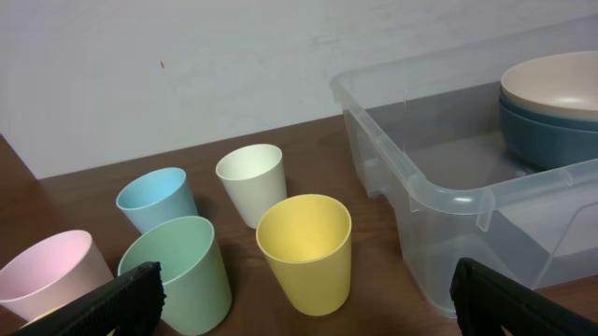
Pushing it toward the image centre, which direction does the blue bowl at pixel column 551, row 146 go: left or right? Answer: left
If the blue bowl at pixel column 551, row 146 were pushed a little toward the right edge of the frame, would it get farther from the centre? Answer: yes
